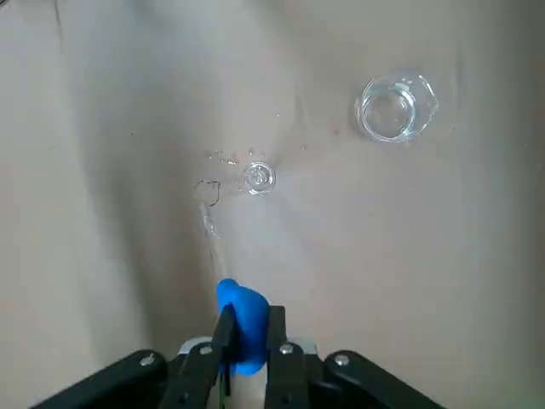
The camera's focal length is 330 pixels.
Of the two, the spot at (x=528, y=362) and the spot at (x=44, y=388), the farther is the spot at (x=44, y=388).
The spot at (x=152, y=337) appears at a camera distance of 69.4cm.
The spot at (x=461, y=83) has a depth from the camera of 50.8cm.
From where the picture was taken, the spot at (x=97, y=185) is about 66.3cm away.
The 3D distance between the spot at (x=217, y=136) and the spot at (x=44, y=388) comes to 73.2cm.
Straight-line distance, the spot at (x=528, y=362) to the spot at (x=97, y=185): 85.2cm.
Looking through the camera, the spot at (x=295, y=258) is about 60.7cm away.
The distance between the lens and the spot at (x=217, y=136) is 59.9cm.
